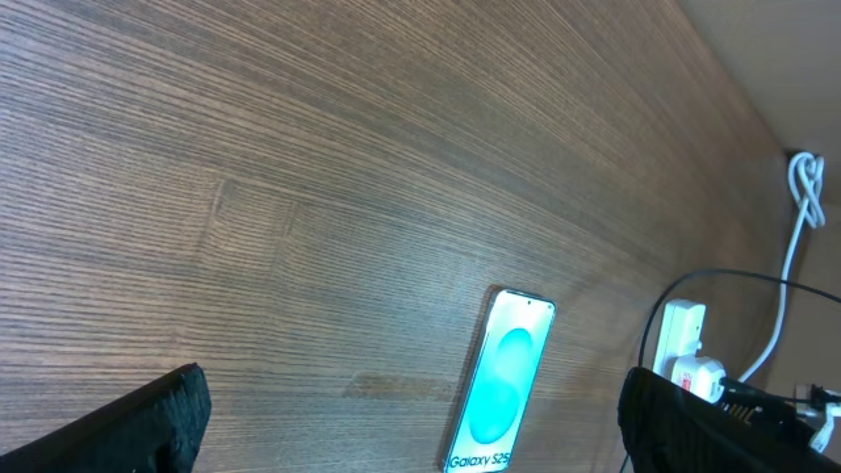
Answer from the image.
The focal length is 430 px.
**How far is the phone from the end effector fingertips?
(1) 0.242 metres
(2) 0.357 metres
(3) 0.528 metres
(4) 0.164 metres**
1

